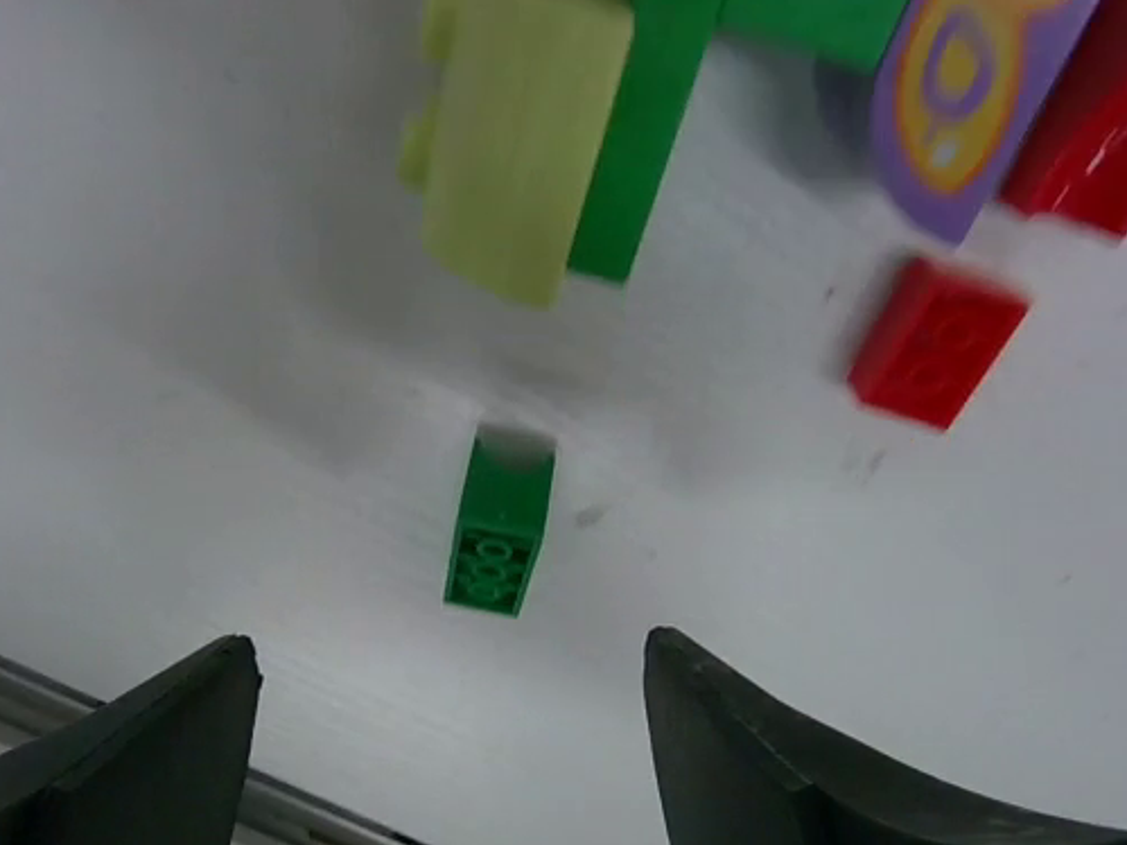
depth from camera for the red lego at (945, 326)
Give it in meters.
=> about 0.136 meters
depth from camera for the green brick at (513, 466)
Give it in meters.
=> about 0.167 meters
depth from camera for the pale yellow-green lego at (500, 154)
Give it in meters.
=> about 0.097 meters
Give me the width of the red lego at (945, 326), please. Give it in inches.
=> about 0.7 inches
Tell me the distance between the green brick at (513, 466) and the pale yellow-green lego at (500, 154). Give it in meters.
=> about 0.076 meters
